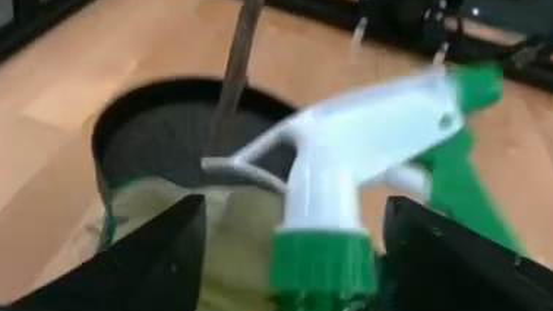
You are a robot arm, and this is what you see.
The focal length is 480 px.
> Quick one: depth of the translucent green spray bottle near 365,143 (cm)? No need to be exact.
14 centimeters
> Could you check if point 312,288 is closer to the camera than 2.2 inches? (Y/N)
N
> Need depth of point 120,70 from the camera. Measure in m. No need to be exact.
0.44 meters
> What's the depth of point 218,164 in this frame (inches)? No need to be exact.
6 inches
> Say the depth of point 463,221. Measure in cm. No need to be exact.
14 centimeters
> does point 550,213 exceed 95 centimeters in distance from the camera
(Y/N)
N
